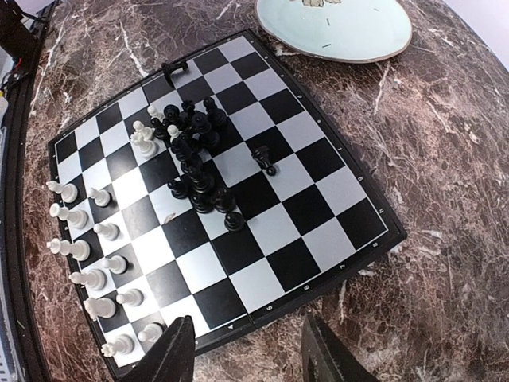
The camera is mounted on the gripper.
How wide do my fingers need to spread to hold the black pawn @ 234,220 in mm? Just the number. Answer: 15
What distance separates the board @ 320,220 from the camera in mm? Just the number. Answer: 206
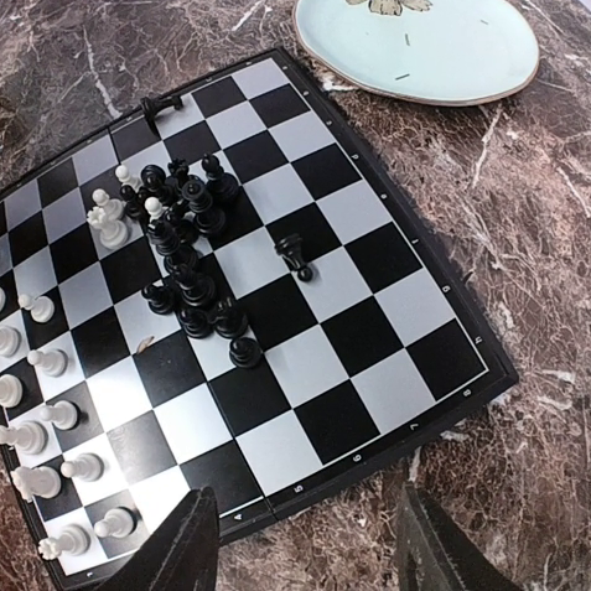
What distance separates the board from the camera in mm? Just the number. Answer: 207
